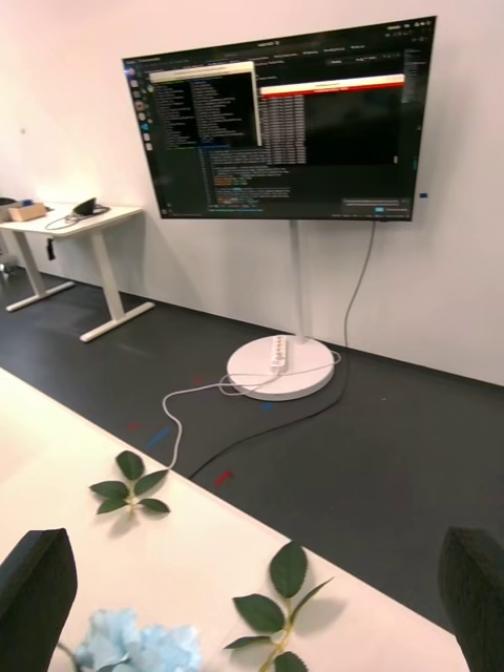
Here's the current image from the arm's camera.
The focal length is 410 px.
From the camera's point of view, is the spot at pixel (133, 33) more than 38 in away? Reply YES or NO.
YES
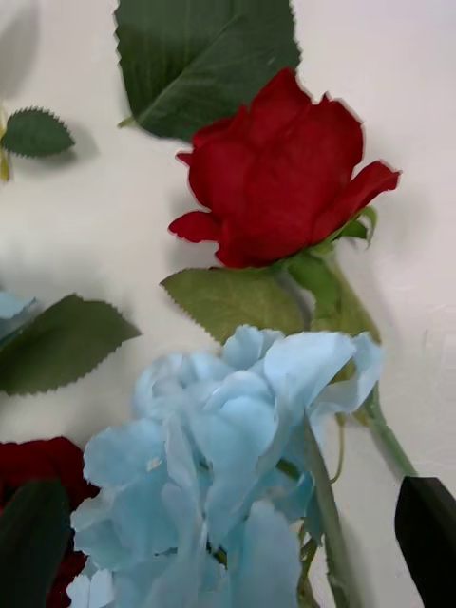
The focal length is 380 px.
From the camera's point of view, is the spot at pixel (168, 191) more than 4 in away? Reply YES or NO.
YES
